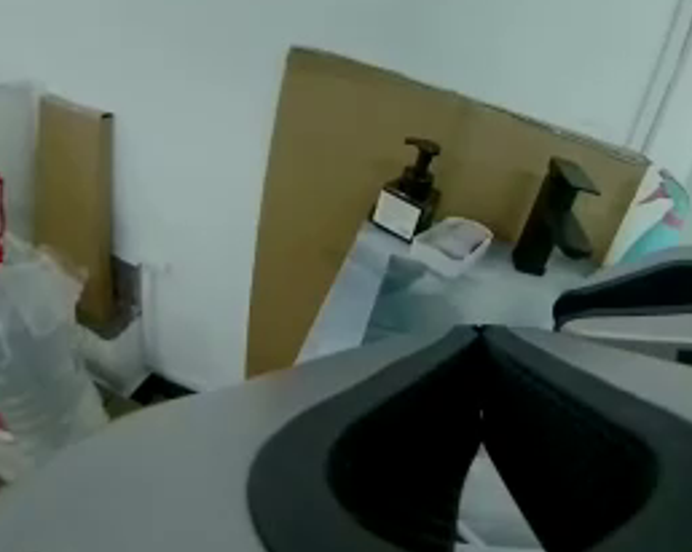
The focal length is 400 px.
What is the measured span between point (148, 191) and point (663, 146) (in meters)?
0.964

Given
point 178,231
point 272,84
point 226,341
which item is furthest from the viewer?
point 226,341

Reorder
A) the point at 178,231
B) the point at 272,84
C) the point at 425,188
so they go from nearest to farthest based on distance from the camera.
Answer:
the point at 425,188
the point at 272,84
the point at 178,231

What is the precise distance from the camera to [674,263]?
18.3cm

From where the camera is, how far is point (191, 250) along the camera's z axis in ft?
2.864

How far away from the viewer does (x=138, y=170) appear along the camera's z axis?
0.805m

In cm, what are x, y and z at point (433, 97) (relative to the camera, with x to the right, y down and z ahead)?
(12.1, -25.9, 54.8)

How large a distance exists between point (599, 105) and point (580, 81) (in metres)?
0.052

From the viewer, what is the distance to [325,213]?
0.708m

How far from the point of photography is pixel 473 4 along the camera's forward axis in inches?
18.43

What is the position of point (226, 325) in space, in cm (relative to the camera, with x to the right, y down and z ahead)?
(-26.4, 11.5, 96.8)

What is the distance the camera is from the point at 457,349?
0.340ft

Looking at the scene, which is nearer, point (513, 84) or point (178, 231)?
point (513, 84)

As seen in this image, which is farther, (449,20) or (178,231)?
(178,231)

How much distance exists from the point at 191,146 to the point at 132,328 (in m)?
0.511

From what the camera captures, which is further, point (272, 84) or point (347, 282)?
point (272, 84)

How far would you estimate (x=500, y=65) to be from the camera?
20.02 inches

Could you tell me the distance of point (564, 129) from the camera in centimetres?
52.8

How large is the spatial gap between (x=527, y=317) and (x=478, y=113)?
31.0 centimetres

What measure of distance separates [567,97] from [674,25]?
0.218 metres

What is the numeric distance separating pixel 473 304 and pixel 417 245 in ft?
0.386

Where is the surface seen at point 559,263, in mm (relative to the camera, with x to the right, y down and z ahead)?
(332, -3, 597)

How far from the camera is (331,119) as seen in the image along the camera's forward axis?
0.613 meters
